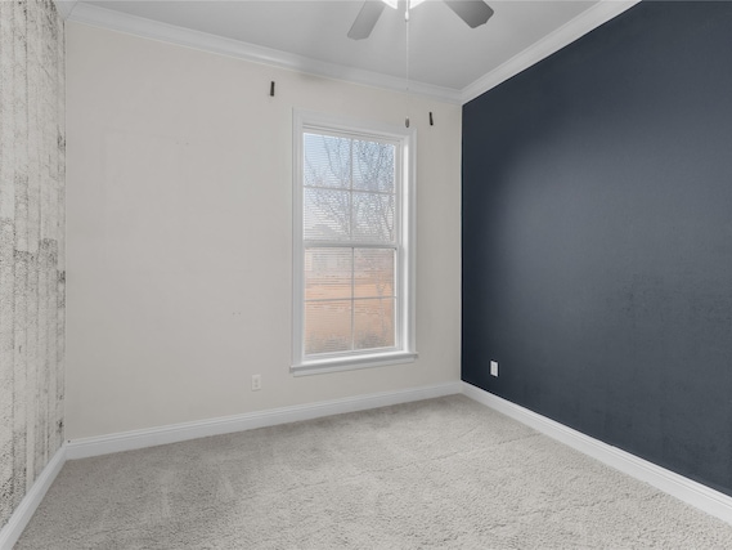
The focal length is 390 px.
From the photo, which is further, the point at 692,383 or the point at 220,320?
the point at 220,320

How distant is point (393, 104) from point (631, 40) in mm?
1649

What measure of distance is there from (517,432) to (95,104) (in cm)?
353

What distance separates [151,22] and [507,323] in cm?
326

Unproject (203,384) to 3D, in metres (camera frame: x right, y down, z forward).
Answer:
(-1.13, 0.76, 2.69)

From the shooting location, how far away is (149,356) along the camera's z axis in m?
2.54

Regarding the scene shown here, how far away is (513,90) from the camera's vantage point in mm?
3058

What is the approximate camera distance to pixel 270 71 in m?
2.86

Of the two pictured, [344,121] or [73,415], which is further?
[344,121]

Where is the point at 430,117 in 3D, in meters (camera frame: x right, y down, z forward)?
(0.56, -1.37, 3.45)

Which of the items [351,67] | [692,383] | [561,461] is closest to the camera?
[692,383]

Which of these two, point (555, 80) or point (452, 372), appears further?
point (452, 372)

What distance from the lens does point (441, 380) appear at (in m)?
3.58

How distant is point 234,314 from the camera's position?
2.77 metres

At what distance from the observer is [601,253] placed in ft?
8.00

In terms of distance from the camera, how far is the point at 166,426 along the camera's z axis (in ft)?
8.49

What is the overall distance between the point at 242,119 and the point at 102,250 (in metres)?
1.28

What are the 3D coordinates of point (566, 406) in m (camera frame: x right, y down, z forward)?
(1.34, 0.88, 2.66)

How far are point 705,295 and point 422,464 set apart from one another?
5.66 feet

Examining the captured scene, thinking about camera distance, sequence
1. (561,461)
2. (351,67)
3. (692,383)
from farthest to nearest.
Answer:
(351,67) > (561,461) > (692,383)

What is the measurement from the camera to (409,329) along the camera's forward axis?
11.2 ft

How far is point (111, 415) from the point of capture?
2448mm

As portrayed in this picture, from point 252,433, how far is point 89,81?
2507 mm
